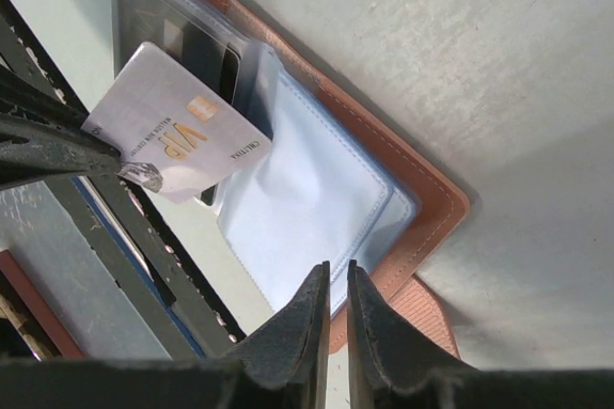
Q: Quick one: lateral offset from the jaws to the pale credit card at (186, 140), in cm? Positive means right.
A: -5.8
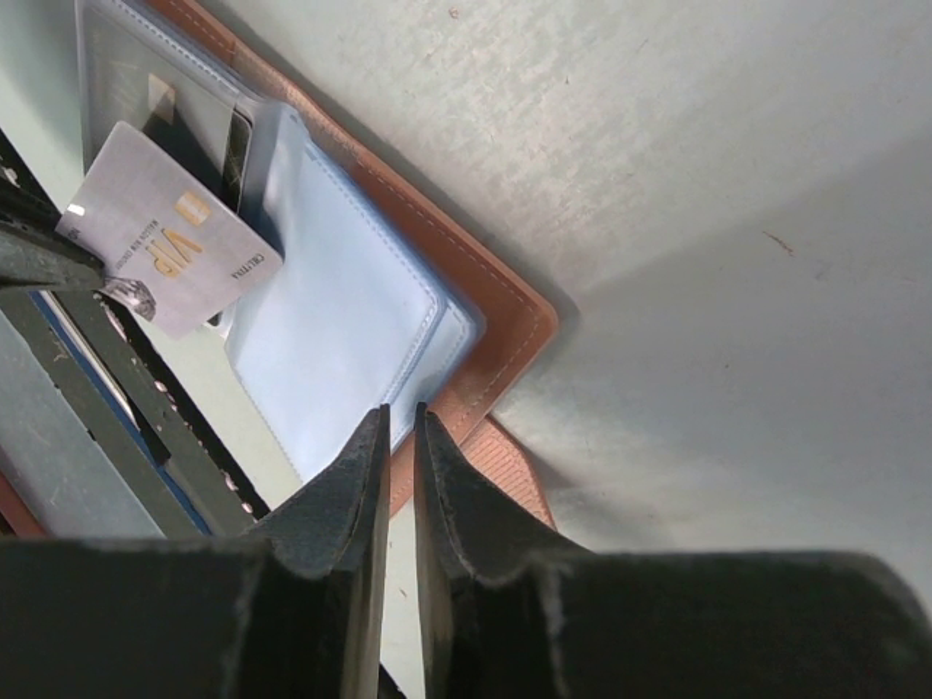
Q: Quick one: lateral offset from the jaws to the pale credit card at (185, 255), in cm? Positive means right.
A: -6.3
